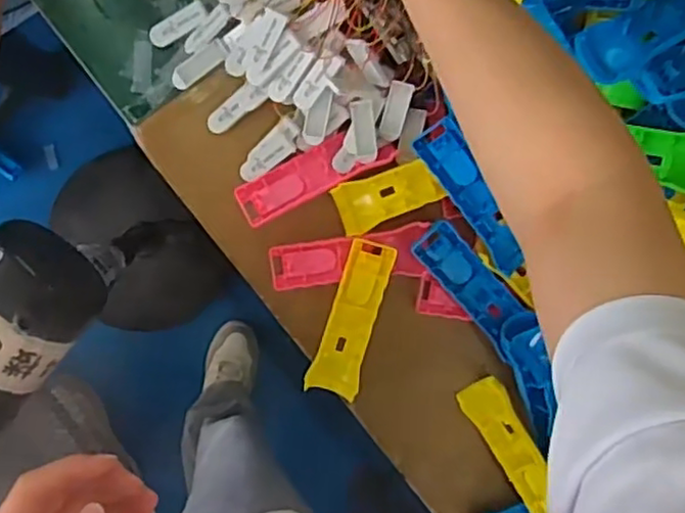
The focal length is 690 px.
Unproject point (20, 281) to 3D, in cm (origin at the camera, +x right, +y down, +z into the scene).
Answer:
(-23.1, 1.8, 48.2)

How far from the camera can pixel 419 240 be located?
65.2 cm

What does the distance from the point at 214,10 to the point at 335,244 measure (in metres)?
0.247

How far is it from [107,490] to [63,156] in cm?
115.5

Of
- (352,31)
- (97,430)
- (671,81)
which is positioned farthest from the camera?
(97,430)

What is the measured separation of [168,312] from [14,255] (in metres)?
0.963

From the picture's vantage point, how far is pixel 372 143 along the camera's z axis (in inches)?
25.61

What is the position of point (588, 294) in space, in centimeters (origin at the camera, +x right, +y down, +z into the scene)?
(11.3, 1.8, 32.9)

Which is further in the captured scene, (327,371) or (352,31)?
(327,371)

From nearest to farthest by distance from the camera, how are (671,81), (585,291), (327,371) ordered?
(585,291) < (671,81) < (327,371)

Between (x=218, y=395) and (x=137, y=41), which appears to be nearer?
(x=137, y=41)

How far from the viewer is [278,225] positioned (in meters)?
0.685

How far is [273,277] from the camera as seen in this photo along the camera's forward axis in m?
0.666

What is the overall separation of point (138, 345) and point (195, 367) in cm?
12.9

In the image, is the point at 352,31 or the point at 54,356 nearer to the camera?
the point at 54,356

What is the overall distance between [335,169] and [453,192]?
0.113 m

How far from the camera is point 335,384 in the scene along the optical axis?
68.2 centimetres

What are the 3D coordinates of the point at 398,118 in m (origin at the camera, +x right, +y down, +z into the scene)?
(0.051, -0.130, 0.652)

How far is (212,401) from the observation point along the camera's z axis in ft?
4.388

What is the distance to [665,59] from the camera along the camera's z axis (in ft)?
1.797

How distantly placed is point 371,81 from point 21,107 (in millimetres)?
950

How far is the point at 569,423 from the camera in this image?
0.278 meters

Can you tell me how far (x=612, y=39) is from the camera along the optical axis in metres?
0.554
